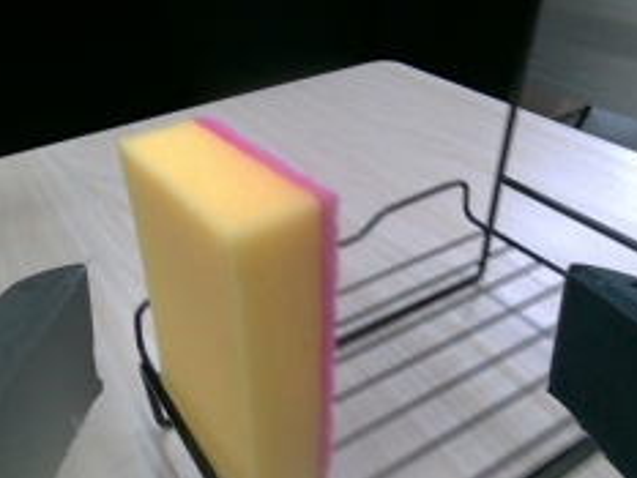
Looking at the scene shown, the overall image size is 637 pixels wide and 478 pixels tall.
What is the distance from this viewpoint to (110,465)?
0.793 ft

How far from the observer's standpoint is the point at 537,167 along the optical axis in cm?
44.7

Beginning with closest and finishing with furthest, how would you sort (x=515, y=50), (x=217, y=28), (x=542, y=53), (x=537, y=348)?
(x=537, y=348)
(x=217, y=28)
(x=515, y=50)
(x=542, y=53)

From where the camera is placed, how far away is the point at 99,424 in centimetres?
25.9

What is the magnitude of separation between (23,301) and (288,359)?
0.083 metres

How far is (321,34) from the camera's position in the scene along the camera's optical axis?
0.985 meters

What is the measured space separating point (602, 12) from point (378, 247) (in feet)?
4.166

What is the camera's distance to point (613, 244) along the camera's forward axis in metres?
0.365

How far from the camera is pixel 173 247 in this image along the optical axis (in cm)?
15.8

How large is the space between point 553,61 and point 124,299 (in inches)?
56.56

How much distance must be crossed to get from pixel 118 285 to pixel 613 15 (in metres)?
1.368

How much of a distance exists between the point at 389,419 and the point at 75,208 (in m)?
0.280

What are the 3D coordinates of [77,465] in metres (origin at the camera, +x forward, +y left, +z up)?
(0.241, 0.102, -0.096)

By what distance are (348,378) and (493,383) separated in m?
0.066

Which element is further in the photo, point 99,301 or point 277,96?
point 277,96

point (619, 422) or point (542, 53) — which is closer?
point (619, 422)

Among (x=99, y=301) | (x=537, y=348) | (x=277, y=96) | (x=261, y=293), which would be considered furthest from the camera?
(x=277, y=96)

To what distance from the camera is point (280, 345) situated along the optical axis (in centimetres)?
15.0

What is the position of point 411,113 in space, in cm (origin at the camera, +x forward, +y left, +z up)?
(54.0, -8.1, 11.1)

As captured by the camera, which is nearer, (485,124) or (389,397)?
(389,397)

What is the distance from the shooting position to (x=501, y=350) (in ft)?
0.963

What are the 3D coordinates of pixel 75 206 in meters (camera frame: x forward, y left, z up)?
(0.424, 0.179, 0.024)

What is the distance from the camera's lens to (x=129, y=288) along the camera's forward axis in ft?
1.119
